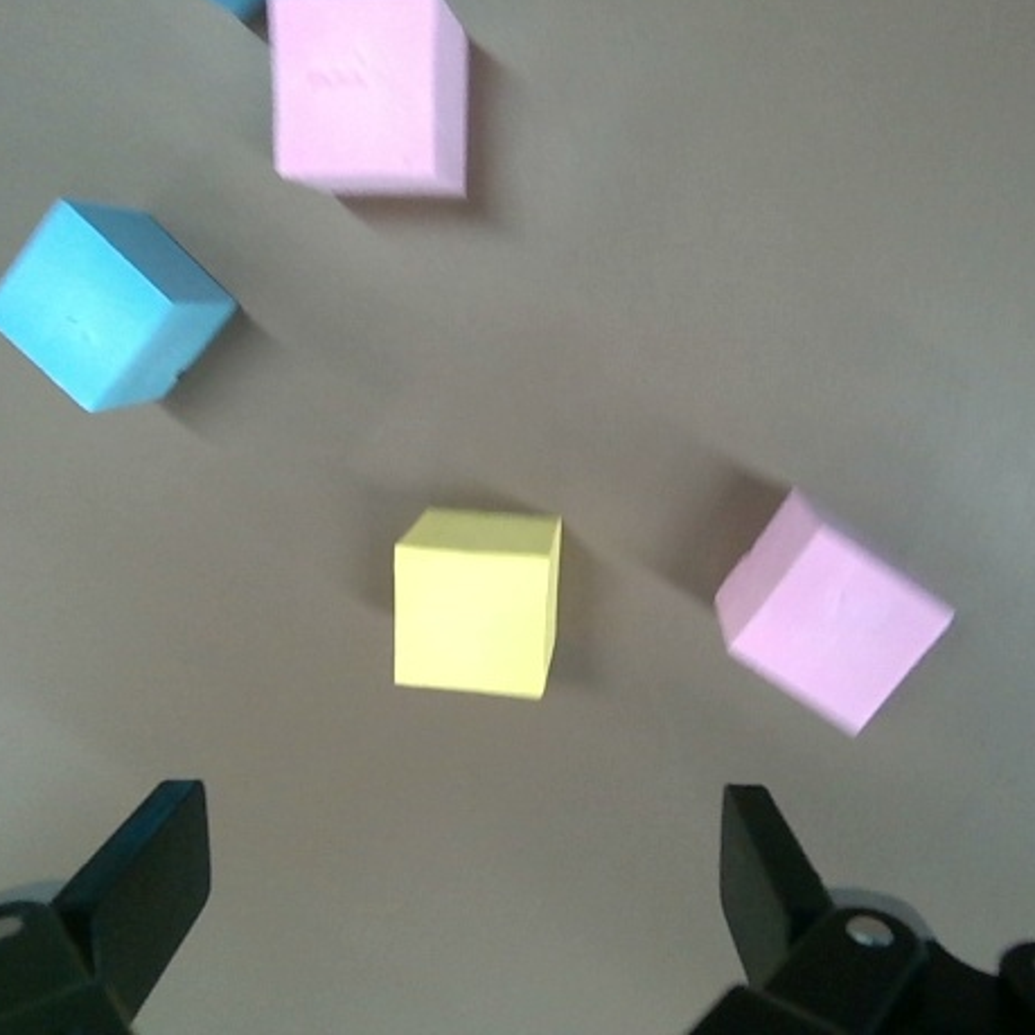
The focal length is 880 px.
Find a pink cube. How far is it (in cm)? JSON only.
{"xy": [368, 55], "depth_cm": 31.0}
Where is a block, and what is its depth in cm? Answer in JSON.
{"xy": [102, 301], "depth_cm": 34.3}
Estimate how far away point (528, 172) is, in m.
0.368
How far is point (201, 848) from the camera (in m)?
0.151
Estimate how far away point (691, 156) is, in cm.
35.8
